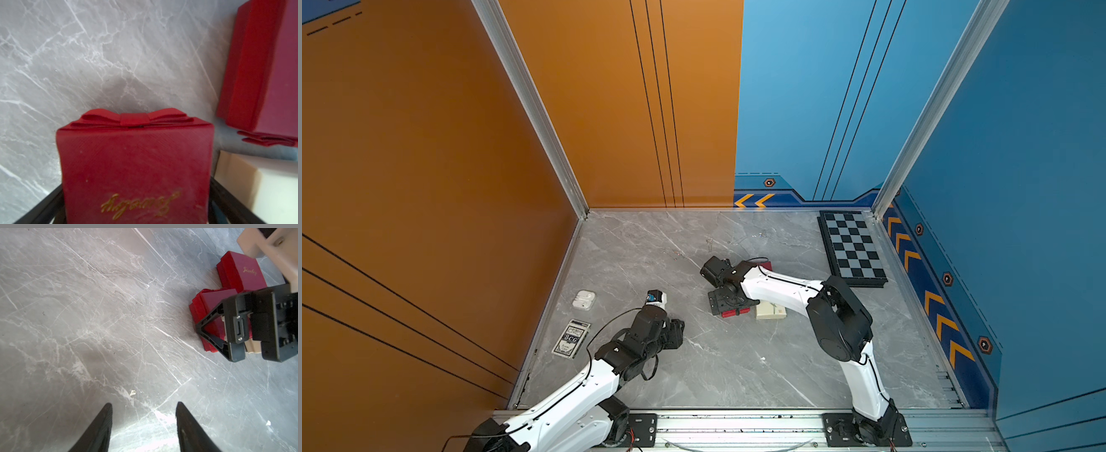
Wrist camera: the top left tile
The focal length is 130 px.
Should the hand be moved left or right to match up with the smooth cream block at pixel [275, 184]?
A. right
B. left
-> A. right
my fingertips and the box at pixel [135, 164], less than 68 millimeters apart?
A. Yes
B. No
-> A. Yes
